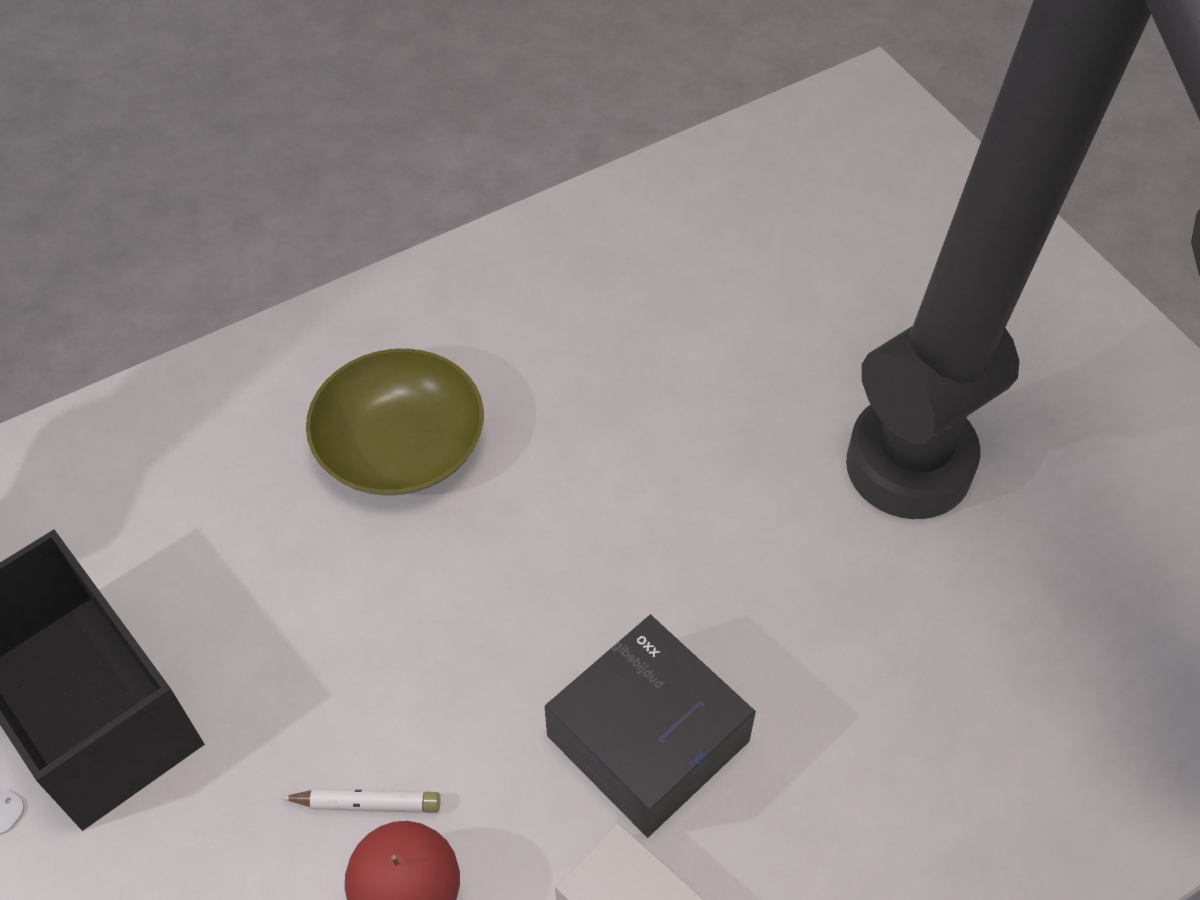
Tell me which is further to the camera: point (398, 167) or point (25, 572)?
point (398, 167)

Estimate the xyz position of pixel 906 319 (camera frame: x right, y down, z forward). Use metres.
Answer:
(0.235, -0.100, 1.084)

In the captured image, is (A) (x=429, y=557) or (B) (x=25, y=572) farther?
(A) (x=429, y=557)

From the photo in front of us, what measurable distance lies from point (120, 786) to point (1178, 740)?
0.657m

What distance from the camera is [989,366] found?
0.887 m

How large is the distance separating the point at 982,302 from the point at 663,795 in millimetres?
339

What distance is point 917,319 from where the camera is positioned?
0.867m

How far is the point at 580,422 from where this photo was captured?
103.1 centimetres

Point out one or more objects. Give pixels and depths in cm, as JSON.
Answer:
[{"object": "marker", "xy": [368, 800], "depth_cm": 85.9}, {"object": "box", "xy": [649, 724], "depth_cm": 84.7}]

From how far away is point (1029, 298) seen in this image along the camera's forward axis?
1.095 meters

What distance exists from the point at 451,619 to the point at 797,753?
24.2 centimetres

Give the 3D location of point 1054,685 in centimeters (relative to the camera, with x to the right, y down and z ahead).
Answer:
(29.4, 15.2, 91.3)

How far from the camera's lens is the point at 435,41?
251.3cm

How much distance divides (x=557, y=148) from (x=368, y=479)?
1466 mm

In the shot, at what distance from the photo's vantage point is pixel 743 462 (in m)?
1.011

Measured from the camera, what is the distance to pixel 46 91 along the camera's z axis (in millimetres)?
2445

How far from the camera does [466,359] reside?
1.064 meters

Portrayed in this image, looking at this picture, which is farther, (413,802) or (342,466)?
(342,466)
